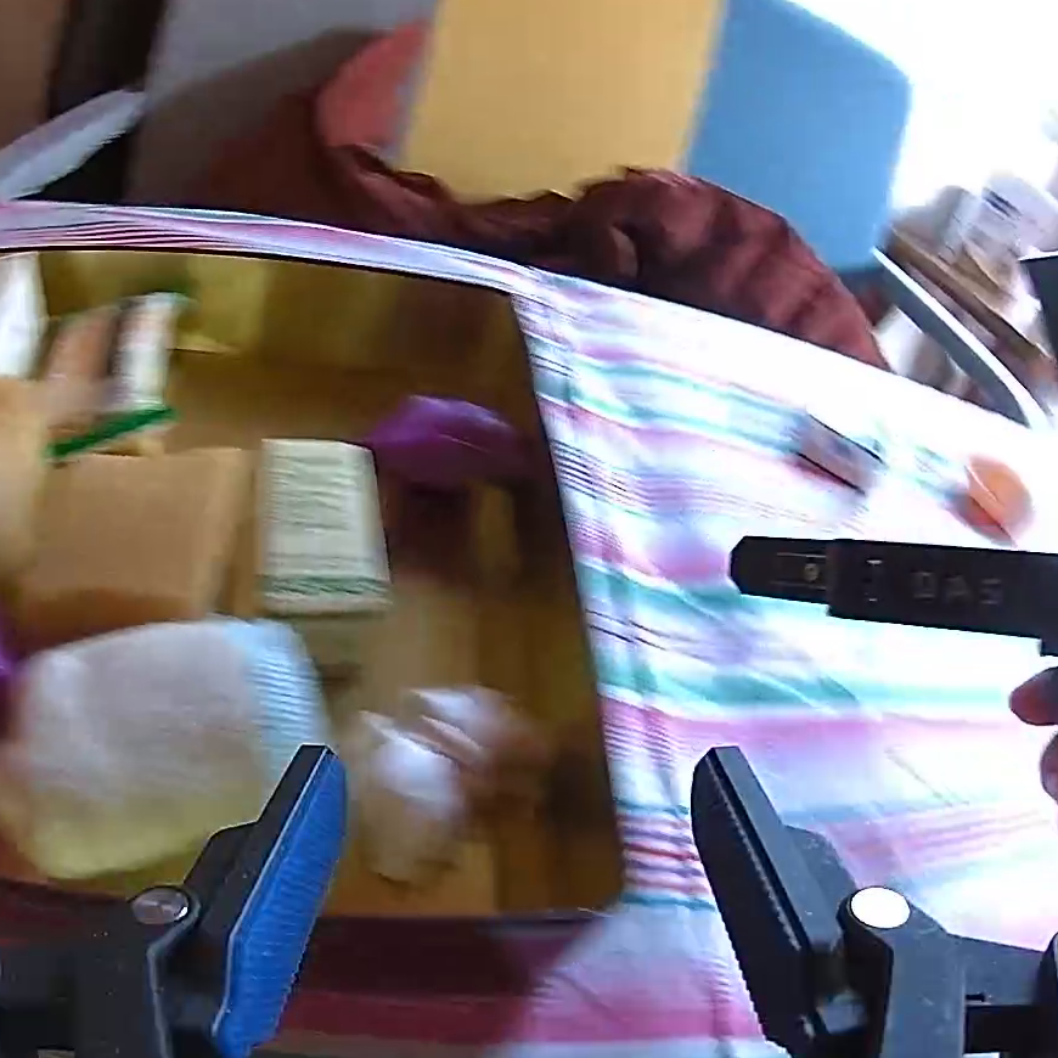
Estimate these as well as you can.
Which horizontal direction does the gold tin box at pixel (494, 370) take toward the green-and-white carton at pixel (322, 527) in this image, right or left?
left
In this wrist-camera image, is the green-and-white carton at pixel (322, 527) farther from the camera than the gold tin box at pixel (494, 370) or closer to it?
closer
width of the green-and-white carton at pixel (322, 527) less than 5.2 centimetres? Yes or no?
yes
